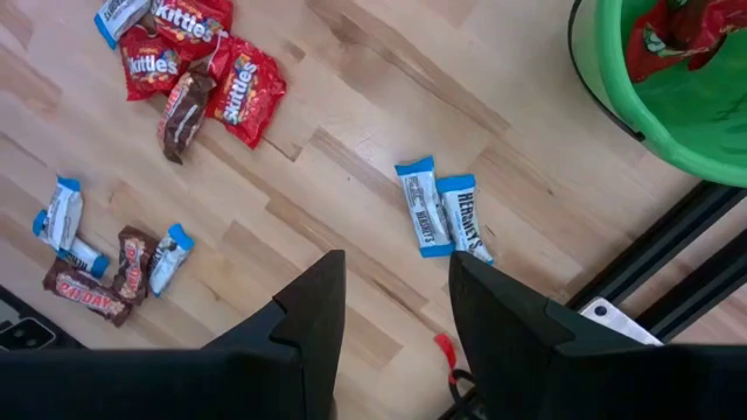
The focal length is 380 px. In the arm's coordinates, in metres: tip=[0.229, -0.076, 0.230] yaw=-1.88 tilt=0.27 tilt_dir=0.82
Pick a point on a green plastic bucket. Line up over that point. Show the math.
Green plastic bucket: at (681, 111)
Where the gripper would land: (450, 165)
Offset right in the picture ≈ 0.163 m
Offset up in the picture ≈ 0.048 m
Picture right, in the arm's axes = (cos(yaw), sin(yaw)) = (cos(-1.88), sin(-1.88)) = (-0.304, -0.953)
Picture up, in the arm's axes = (-sin(yaw), cos(yaw)) = (0.953, -0.304)
Move = offset right × picture right + offset up × picture up = 0.163 × (-0.304, -0.953) + 0.048 × (0.953, -0.304) = (-0.004, -0.170) m
Goal = tip + move = (0.229, -0.076) + (-0.004, -0.170) = (0.225, -0.246) m
Distance to move = √((-0.004)² + (-0.170)²) = 0.170 m
Lined up to begin with (within 0.02 m)? 0.170 ≥ 0.02, so no
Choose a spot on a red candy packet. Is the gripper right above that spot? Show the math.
Red candy packet: at (154, 64)
Where the gripper would land: (450, 165)
Offset right in the picture ≈ -0.258 m
Offset up in the picture ≈ 0.085 m
Picture right, in the arm's axes = (cos(yaw), sin(yaw)) = (cos(-1.88), sin(-1.88)) = (-0.304, -0.953)
Picture up, in the arm's axes = (-sin(yaw), cos(yaw)) = (0.953, -0.304)
Move = offset right × picture right + offset up × picture up = -0.258 × (-0.304, -0.953) + 0.085 × (0.953, -0.304) = (0.159, 0.220) m
Goal = tip + move = (0.229, -0.076) + (0.159, 0.220) = (0.388, 0.144) m
Distance to move = √(0.159² + 0.220²) = 0.271 m
Lined up (within 0.02 m)? 0.271 ≥ 0.02, so no
